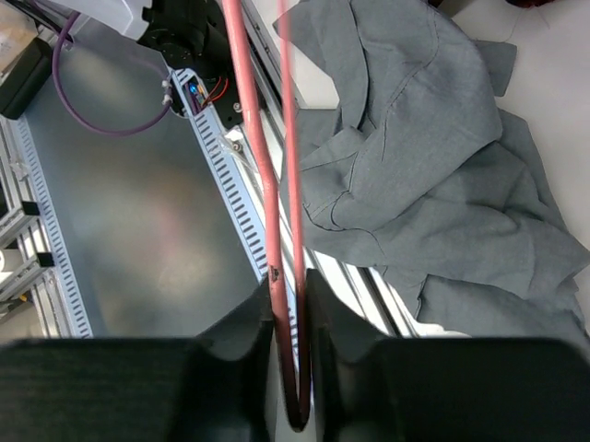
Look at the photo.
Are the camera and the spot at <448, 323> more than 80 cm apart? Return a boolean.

False

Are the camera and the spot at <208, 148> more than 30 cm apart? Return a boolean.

True

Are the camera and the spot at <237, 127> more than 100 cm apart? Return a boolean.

False

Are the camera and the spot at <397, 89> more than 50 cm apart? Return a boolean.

False

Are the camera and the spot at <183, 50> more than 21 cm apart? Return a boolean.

True

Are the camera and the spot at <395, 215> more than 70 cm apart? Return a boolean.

False

